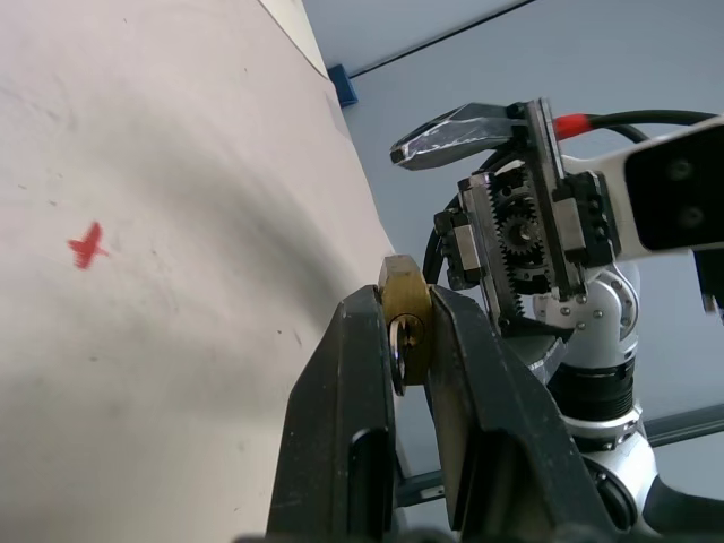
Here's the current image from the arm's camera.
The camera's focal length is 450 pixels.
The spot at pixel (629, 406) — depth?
approximately 287 millimeters
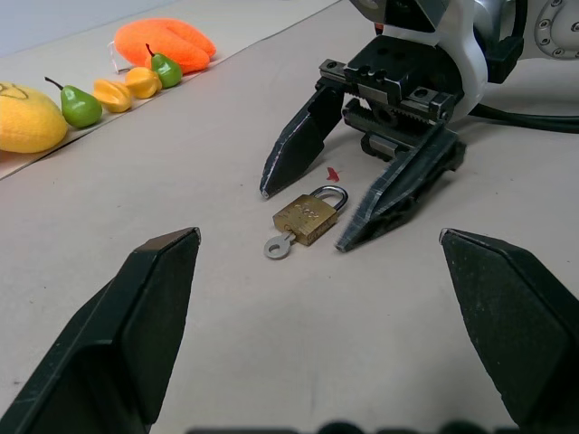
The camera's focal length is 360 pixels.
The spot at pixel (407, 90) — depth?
approximately 171 millimeters
